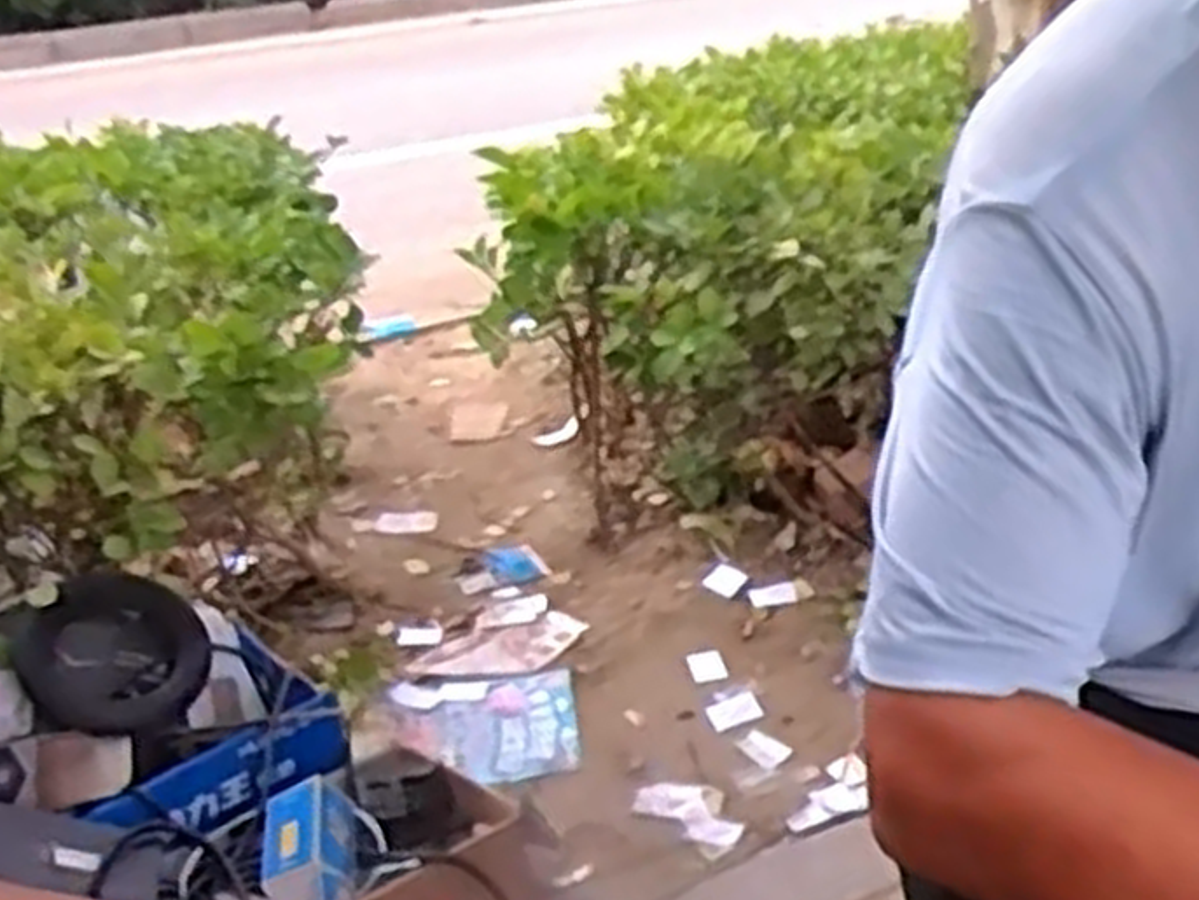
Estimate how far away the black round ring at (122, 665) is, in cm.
132.7
